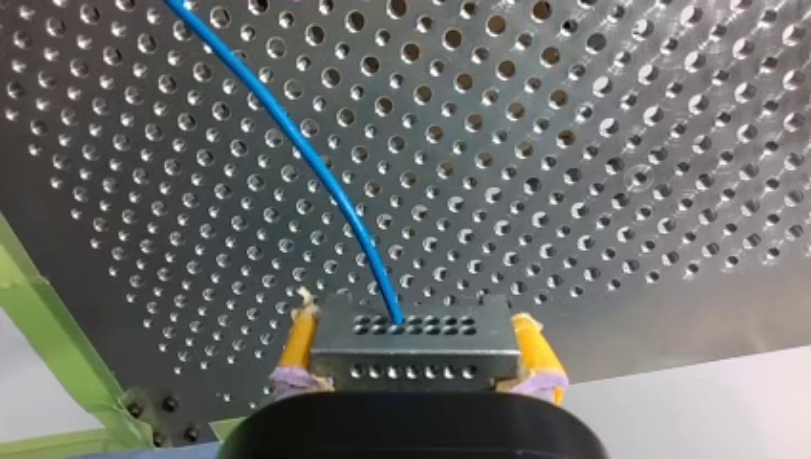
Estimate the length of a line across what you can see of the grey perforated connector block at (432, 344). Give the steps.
Actual size ≈ 4.0 cm
Endpoints: (314, 344), (517, 344)
Apparent size = 517 - 314 = 203 px
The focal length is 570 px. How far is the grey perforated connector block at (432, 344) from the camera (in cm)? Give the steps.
Distance = focal length × actual size / apparent size = 570 × 4.0 / 203 = 11.2 cm
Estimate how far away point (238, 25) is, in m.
0.268
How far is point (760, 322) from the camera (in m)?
0.322
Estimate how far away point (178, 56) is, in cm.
28.1
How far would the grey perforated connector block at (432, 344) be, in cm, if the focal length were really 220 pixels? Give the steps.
Distance = focal length × actual size / apparent size = 220 × 4.0 / 203 = 4.3 cm
